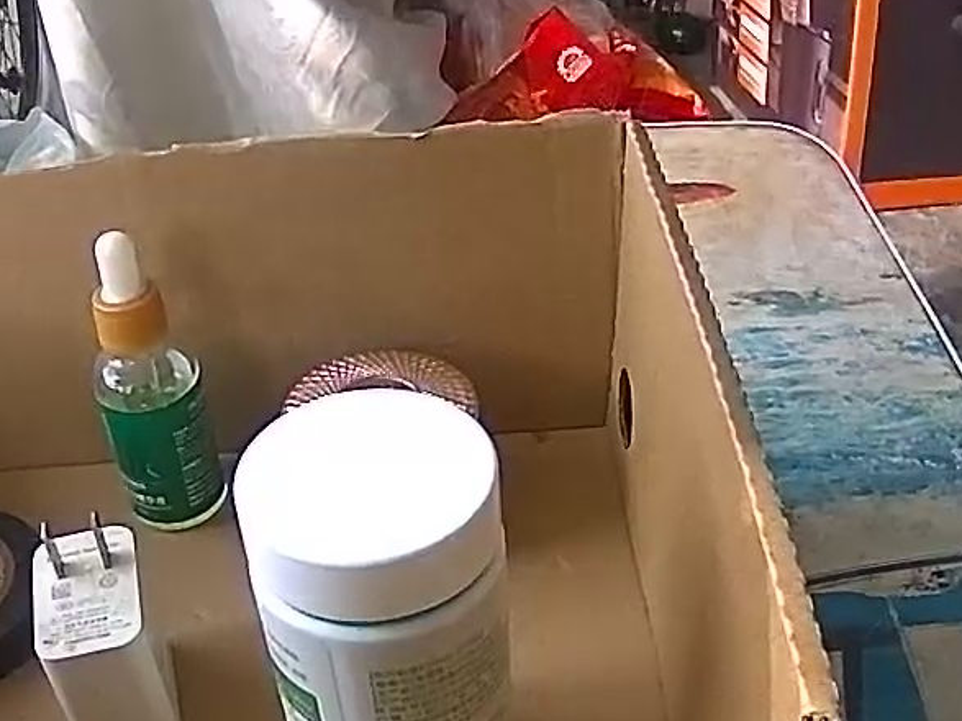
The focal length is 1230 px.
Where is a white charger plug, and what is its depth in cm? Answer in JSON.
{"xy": [102, 661], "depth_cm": 29.8}
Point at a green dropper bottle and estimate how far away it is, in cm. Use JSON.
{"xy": [151, 397], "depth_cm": 36.3}
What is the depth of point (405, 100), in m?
1.398
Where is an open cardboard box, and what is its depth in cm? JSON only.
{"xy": [723, 438], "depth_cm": 24.8}
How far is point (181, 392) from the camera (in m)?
0.365
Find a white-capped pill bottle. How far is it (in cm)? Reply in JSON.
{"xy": [377, 587], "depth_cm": 23.1}
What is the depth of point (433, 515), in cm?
23.3
